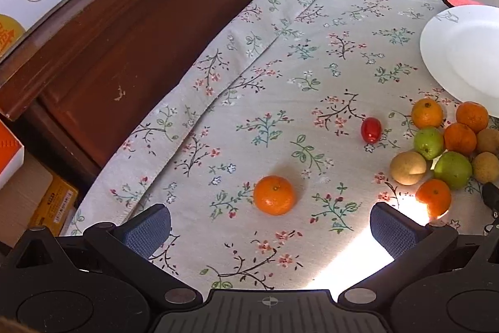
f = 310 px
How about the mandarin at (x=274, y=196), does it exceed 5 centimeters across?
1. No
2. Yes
1
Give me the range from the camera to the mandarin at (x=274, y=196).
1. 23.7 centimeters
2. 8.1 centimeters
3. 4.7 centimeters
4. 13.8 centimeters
1
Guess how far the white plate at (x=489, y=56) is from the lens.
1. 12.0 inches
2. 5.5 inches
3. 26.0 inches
1
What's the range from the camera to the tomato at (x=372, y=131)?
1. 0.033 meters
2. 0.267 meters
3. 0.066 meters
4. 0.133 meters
2
